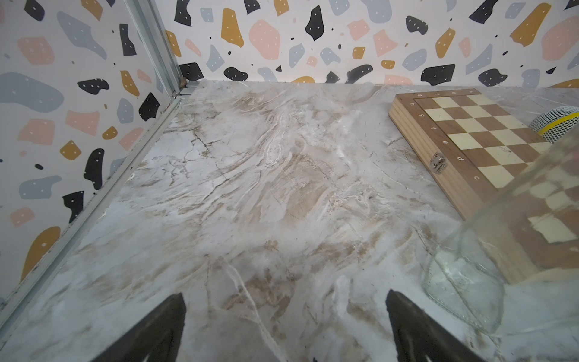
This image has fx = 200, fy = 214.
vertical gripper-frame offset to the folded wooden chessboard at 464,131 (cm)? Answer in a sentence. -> In the tool frame, the up-or-down offset from the tool line to the folded wooden chessboard at 464,131 is 4 cm up.
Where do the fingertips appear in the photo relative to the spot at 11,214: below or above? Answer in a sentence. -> In the photo, the fingertips are below the spot at 11,214.
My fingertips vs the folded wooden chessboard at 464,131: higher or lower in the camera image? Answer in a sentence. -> In the camera image, the fingertips appear lower than the folded wooden chessboard at 464,131.
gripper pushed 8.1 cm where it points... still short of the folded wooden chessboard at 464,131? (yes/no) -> Yes.
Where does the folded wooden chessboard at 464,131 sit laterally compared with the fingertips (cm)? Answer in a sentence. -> Compared with the fingertips, the folded wooden chessboard at 464,131 sits off to the side by 21 cm right.
